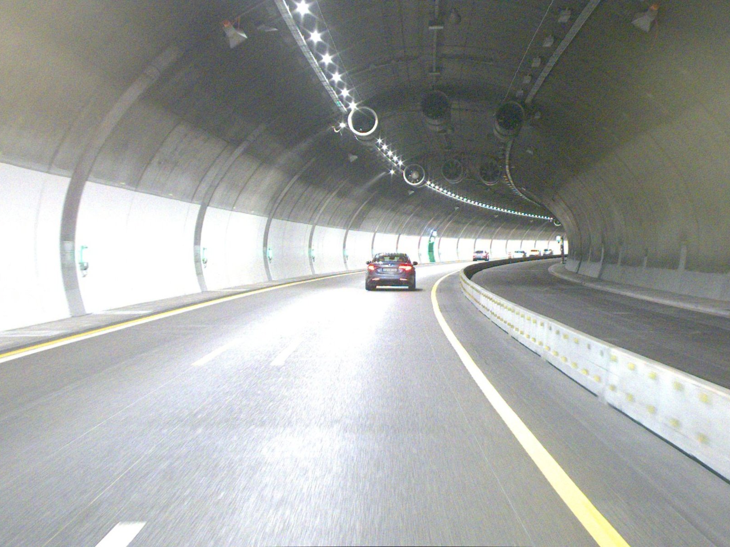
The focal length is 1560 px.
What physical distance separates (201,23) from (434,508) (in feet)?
82.5

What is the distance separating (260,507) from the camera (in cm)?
920

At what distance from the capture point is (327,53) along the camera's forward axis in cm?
4622

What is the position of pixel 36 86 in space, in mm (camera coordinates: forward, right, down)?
(26673, -5582, -3158)

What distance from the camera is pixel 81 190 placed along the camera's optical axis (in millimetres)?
33714

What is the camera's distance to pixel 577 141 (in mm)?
70775

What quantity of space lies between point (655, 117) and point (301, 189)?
2896 cm

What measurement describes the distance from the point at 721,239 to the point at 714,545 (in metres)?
42.4

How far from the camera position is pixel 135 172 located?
38.7 metres

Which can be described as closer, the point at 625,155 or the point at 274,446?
the point at 274,446

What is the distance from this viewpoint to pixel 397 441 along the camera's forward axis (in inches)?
482

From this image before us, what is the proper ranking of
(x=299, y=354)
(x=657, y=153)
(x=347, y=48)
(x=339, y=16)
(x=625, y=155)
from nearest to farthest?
(x=299, y=354)
(x=339, y=16)
(x=347, y=48)
(x=657, y=153)
(x=625, y=155)

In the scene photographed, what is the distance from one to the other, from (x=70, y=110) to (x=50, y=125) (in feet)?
2.90

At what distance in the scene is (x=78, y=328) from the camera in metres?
27.9

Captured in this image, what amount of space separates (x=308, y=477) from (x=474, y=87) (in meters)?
55.0

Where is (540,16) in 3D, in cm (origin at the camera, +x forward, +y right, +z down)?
(4301, 483, -704)

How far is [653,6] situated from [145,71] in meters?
11.9

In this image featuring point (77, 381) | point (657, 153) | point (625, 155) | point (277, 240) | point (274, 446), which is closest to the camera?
point (274, 446)

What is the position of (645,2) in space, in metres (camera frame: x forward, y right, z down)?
(36.04, 6.48, -6.24)

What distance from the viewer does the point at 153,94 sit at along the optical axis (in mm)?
35193

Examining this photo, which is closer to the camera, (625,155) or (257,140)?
(257,140)

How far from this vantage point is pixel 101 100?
103 ft

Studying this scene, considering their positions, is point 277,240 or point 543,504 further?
point 277,240
